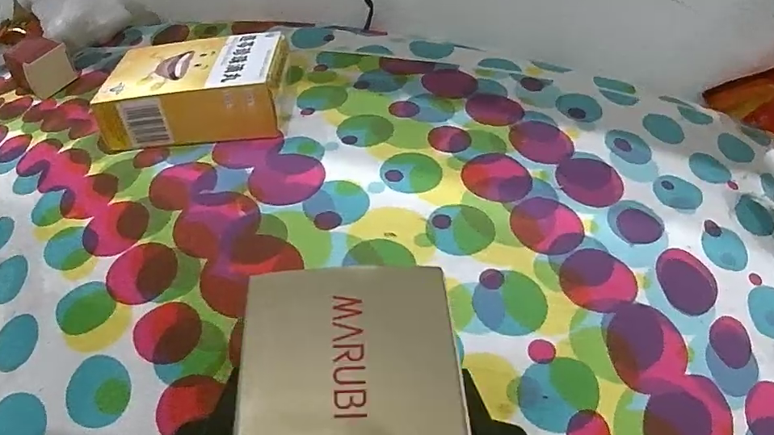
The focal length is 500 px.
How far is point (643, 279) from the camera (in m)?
0.151
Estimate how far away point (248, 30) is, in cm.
28.4
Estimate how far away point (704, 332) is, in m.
0.135
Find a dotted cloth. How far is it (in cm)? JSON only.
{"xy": [678, 295], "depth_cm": 14.5}
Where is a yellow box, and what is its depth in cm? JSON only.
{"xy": [197, 91], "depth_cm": 19.3}
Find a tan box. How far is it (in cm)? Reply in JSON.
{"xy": [350, 404], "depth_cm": 8.7}
